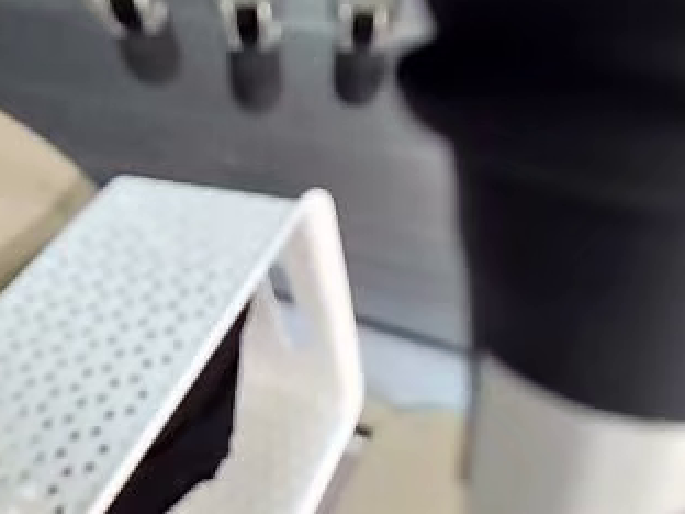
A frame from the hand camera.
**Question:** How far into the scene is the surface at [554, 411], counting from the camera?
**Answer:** about 2.6 inches

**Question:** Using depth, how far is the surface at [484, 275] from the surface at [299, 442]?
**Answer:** about 19.0 inches

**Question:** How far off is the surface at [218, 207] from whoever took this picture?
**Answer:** about 14.5 inches

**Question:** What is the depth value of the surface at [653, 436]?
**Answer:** about 2.5 inches

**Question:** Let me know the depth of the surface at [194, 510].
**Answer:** about 19.3 inches

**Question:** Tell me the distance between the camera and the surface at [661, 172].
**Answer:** about 2.0 inches

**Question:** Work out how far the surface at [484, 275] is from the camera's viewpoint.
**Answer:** about 2.6 inches

